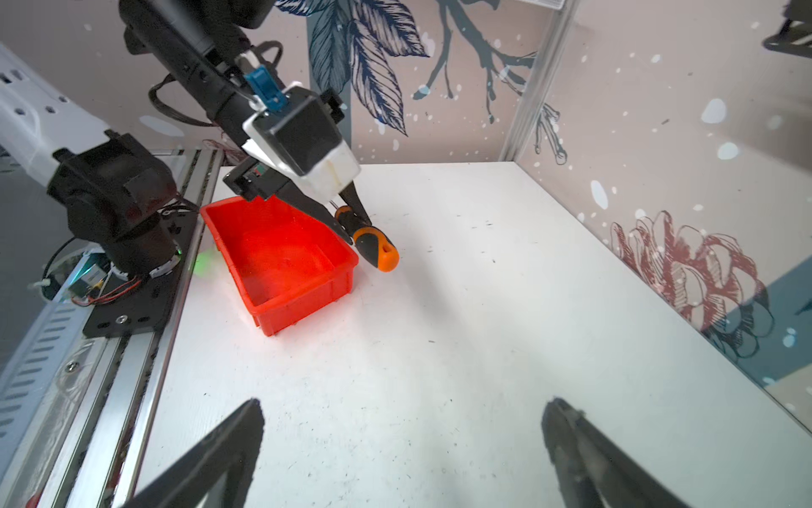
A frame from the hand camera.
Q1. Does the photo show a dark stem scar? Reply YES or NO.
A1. NO

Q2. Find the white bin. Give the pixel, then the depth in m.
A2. can't see any white bin

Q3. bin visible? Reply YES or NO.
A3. YES

